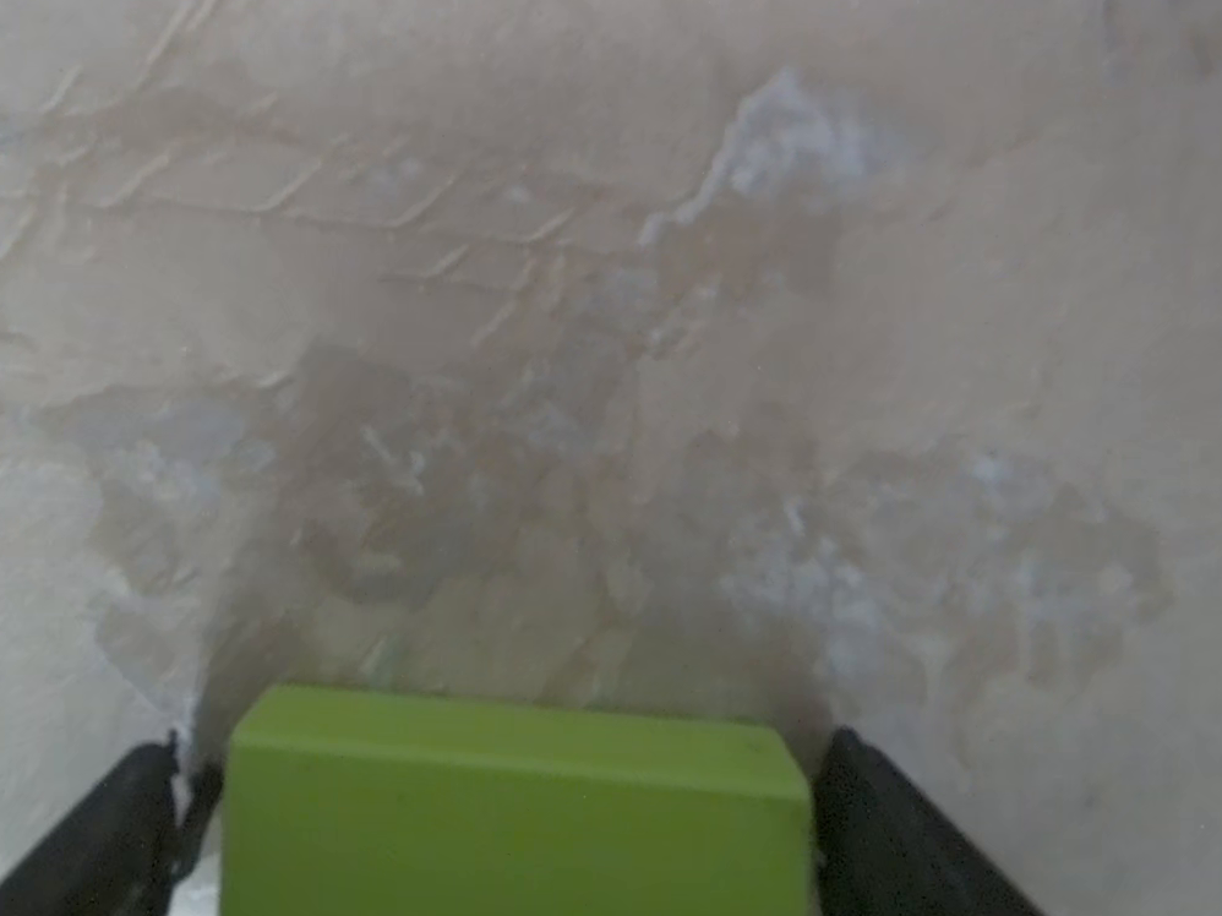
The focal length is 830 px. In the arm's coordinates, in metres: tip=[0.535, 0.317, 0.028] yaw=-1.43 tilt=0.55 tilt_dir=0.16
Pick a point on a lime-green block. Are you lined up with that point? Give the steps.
Lime-green block: pixel (527, 884)
Spot straight below the gripper: (505, 818)
Error right in the image ~ 0.003 m
Error up in the image ~ 0.000 m
Image right, in the arm's axes = (cos(yaw), sin(yaw)) = (cos(-1.43), sin(-1.43)) = (0.140, -0.990)
Image up, in the arm's axes = (-sin(yaw), cos(yaw)) = (0.990, 0.140)
Move = error right * image right + error up * image up = 0.003 * (0.140, -0.990) + 0.000 * (0.990, 0.140) = (0.000, -0.003) m
Target = tip + move = (0.535, 0.317) + (0.000, -0.003) = (0.535, 0.314) m
Distance to move = sqrt(0.000**2 + (-0.003)**2) = 0.003 m
Lined up (within 0.02 m)? 0.003 < 0.02, so yes
